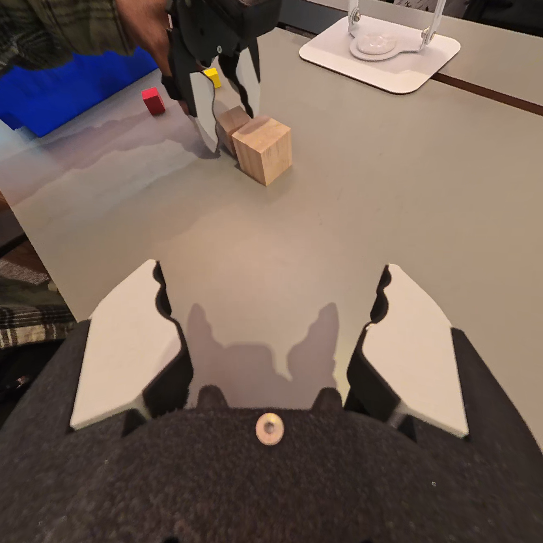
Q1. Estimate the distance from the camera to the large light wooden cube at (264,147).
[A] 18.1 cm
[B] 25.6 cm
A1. [B] 25.6 cm

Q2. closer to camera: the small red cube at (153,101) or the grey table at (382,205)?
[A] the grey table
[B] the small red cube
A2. [A] the grey table

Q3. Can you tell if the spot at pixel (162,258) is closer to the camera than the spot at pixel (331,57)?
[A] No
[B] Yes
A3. [B] Yes

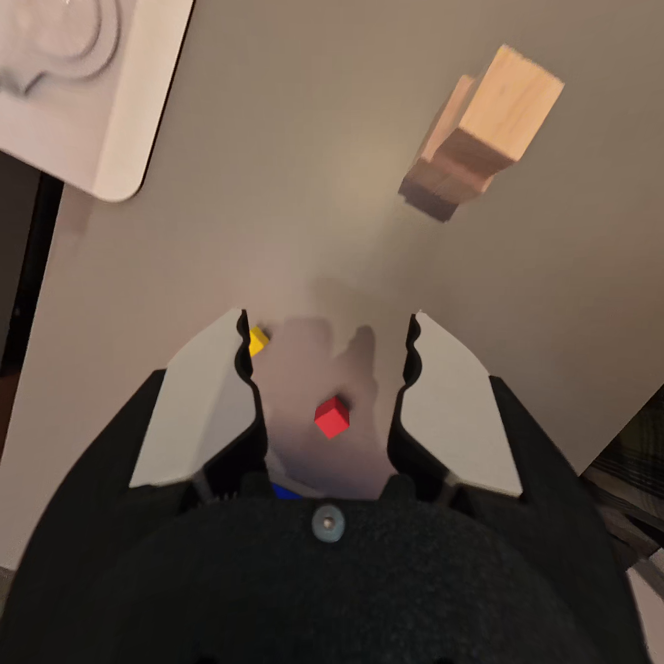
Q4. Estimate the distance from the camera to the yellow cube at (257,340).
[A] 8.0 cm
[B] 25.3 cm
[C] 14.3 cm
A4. [B] 25.3 cm

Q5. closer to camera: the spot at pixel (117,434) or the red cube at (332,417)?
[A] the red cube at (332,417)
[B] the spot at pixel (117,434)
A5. [B] the spot at pixel (117,434)

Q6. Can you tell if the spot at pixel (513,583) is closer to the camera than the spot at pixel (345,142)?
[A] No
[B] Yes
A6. [B] Yes

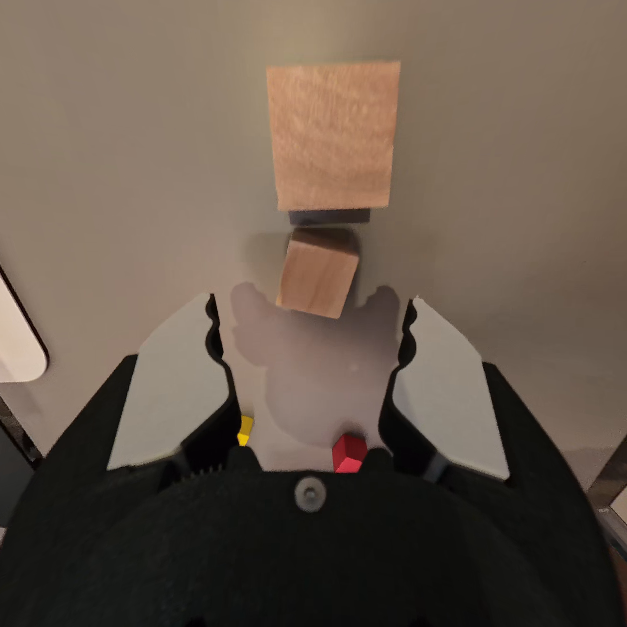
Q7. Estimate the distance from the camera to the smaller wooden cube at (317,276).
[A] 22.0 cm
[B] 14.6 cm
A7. [B] 14.6 cm

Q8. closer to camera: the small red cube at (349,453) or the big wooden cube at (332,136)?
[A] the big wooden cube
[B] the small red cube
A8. [A] the big wooden cube

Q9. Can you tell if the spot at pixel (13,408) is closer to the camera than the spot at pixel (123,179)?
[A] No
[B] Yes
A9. [A] No

